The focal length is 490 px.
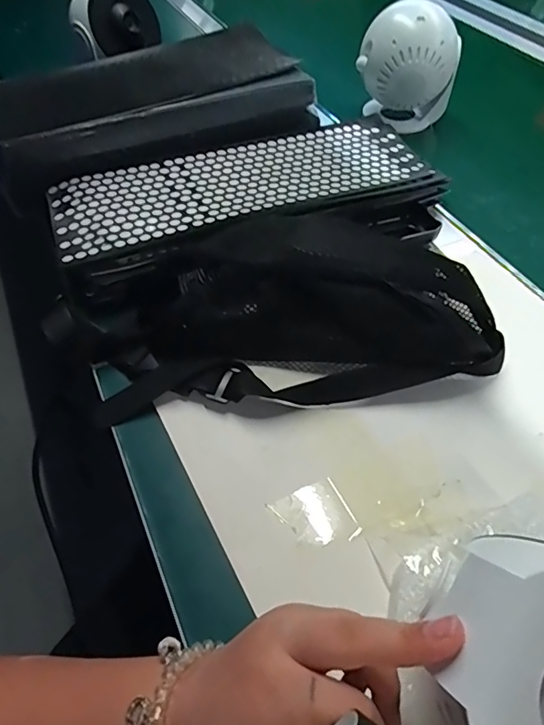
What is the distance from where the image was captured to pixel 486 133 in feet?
3.342

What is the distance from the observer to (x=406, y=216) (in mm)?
503

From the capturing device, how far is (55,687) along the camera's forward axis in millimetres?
275

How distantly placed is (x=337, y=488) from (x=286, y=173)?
331 millimetres

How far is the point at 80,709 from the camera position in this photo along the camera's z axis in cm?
25.9

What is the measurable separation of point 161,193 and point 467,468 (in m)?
0.367

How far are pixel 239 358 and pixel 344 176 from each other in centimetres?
23.9

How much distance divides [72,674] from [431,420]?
0.282 metres

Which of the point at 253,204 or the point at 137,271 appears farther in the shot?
the point at 253,204

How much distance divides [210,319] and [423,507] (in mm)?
204

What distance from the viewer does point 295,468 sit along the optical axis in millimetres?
345

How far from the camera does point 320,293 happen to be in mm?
387

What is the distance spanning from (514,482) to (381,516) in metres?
0.095

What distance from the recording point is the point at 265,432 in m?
0.365

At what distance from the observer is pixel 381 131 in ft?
1.834

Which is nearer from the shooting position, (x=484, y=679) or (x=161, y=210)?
(x=484, y=679)

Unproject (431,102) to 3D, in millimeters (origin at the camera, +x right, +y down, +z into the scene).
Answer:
(211, -343, 650)

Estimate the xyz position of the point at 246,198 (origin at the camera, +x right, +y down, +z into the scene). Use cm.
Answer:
(-2.5, -16.0, 47.9)

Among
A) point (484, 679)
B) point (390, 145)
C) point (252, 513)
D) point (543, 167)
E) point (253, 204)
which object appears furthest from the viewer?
point (543, 167)

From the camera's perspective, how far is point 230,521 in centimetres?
32.6

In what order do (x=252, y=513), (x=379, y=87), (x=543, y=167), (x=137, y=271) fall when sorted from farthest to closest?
(x=543, y=167), (x=379, y=87), (x=137, y=271), (x=252, y=513)

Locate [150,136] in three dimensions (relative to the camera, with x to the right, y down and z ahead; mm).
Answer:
(-122, -227, 493)

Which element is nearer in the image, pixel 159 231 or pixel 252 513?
pixel 252 513
